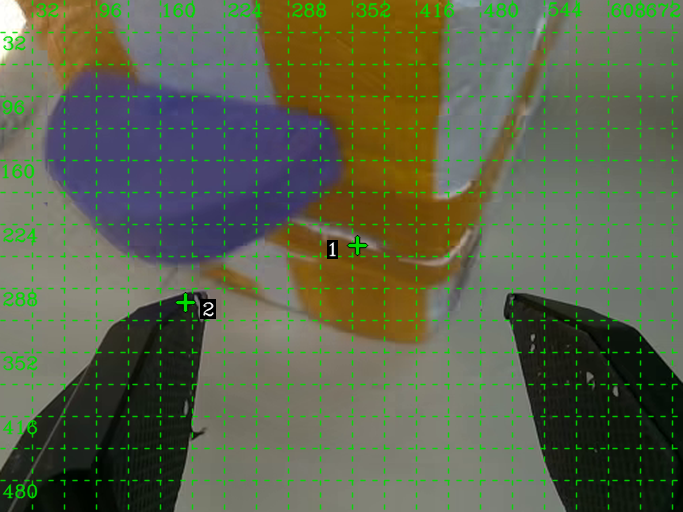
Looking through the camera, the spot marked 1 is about 0.208 metres away.
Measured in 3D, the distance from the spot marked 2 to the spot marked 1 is 0.122 metres.
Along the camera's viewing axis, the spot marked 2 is 0.091 metres out.
